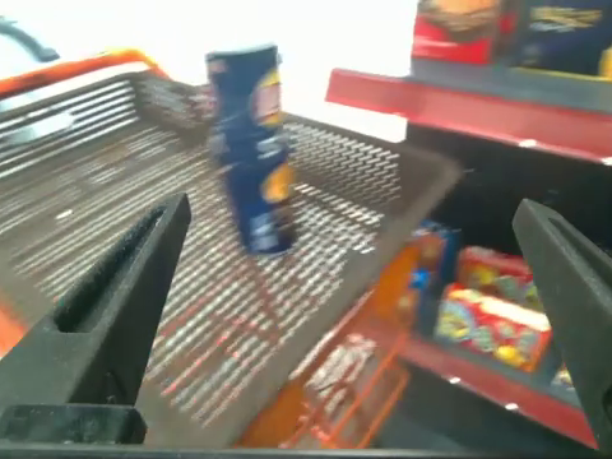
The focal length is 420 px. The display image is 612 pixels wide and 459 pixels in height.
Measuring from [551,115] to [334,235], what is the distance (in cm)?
24.7

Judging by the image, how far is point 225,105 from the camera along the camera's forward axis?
0.325 metres

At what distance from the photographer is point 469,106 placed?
0.438m

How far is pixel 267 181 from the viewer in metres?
0.371

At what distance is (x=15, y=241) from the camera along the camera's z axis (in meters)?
0.464

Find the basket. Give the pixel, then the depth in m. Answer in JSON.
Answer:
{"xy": [24, 190], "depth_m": 0.534}

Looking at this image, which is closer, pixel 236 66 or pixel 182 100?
pixel 236 66

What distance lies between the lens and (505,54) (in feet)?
1.575

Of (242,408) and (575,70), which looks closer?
(242,408)

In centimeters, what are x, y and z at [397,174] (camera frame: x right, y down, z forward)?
(10.3, -6.2, 46.7)

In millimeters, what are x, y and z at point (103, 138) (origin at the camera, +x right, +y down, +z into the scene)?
(-302, -136, 631)

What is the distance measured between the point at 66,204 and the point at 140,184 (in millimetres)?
88

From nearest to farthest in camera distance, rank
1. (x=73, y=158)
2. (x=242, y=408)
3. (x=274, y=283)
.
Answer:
(x=242, y=408) → (x=274, y=283) → (x=73, y=158)

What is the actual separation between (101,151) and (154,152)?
7.8cm

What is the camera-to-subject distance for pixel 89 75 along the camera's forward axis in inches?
25.07

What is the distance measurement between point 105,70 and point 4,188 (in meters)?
0.233

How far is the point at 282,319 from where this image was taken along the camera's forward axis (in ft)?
1.223

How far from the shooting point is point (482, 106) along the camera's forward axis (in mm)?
432
